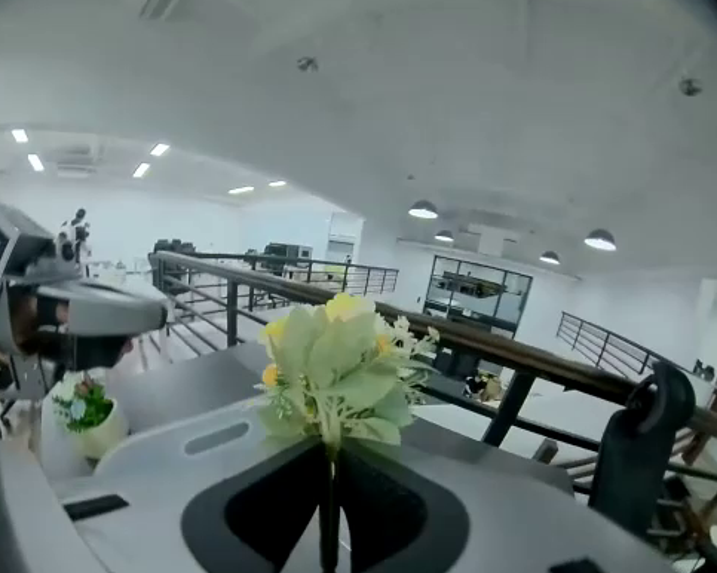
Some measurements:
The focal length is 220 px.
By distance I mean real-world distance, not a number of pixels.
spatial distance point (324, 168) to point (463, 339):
336cm
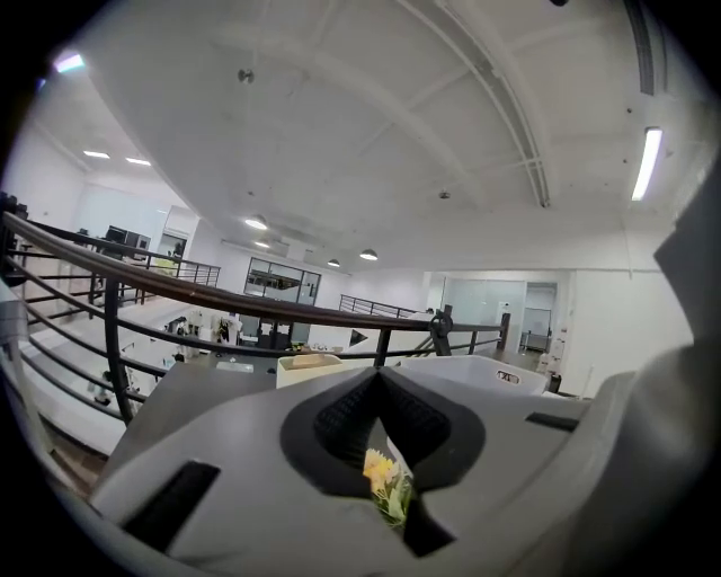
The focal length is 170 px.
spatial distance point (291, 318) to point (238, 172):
386cm
